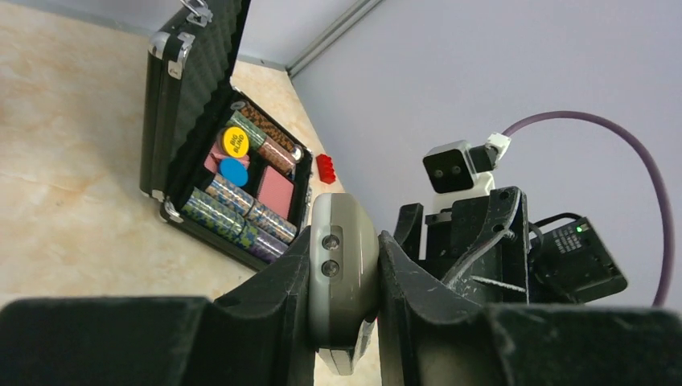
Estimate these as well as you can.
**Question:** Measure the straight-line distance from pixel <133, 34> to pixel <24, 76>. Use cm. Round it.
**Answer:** 20 centimetres

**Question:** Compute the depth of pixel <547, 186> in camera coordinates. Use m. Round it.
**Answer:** 0.68 metres

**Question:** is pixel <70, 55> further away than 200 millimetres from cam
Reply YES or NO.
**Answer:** YES

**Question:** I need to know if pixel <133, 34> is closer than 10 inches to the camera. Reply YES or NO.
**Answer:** NO

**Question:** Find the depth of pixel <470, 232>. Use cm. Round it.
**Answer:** 27 centimetres

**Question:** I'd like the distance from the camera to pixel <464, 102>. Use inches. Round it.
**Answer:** 29 inches

